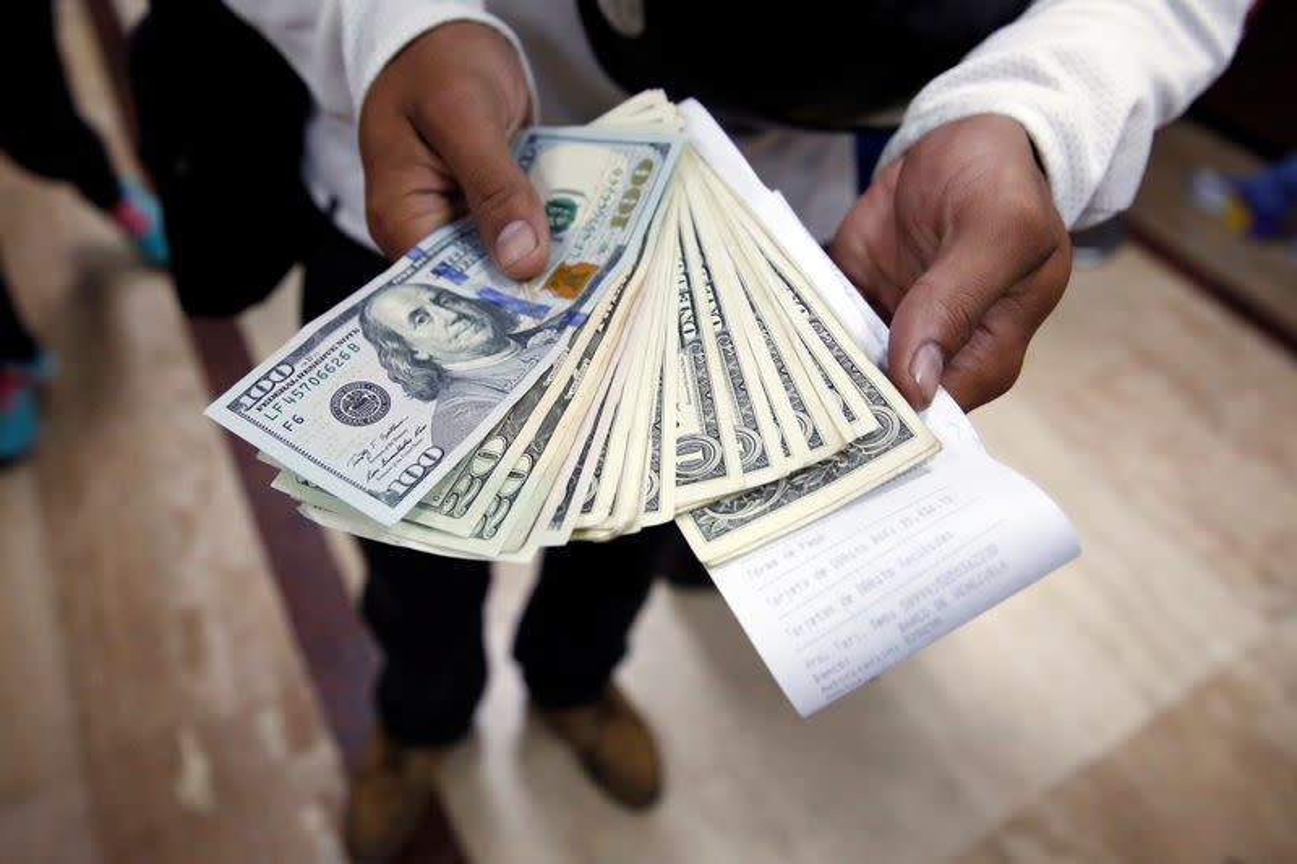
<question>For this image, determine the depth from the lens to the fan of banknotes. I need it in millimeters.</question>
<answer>about 308 mm</answer>
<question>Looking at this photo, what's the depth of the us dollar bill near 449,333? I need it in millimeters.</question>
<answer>about 314 mm</answer>
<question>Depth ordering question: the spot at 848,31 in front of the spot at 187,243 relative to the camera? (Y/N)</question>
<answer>Y</answer>
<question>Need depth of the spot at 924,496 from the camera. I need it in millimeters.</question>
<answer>about 285 mm</answer>
